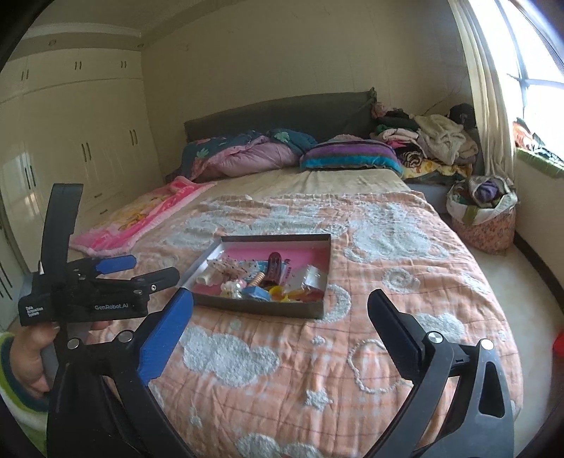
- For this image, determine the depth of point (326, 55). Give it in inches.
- Somewhere near 67 in.
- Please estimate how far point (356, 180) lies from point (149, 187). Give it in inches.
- Looks like 107 in.
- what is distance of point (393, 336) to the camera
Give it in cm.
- That's 8 cm.
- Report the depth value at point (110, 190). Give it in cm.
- Close to 196 cm.
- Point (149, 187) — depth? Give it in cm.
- Maybe 259 cm.
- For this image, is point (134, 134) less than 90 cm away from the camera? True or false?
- false
